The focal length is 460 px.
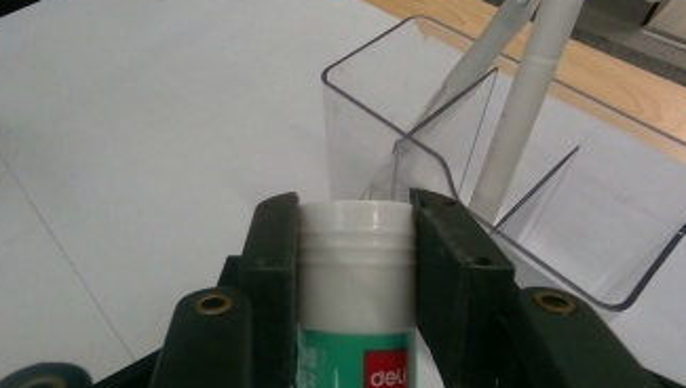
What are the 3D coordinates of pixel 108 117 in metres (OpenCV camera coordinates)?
(-0.165, -0.054, 0.313)

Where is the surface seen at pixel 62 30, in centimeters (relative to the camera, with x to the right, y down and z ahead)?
(-23.9, -14.0, 37.7)

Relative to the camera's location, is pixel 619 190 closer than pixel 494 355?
No

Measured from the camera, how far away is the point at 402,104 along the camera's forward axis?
21.9 centimetres

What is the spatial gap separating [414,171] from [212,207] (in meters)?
0.144

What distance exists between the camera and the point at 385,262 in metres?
0.091

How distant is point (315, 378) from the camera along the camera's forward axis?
0.088 meters

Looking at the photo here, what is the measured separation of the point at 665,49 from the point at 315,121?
4.904 ft

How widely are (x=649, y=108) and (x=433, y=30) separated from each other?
0.758ft

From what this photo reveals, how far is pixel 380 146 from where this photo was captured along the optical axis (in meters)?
0.173

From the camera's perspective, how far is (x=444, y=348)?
8.1 centimetres

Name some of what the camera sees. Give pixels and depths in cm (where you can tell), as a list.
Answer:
- glue stick [355,300]: 8.9 cm
- clear organiser [541,163]

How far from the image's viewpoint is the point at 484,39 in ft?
0.583

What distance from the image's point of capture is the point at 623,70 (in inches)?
14.51

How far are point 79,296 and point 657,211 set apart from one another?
0.262 m

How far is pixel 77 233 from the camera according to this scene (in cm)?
25.5

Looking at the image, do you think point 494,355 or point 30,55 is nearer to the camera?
point 494,355
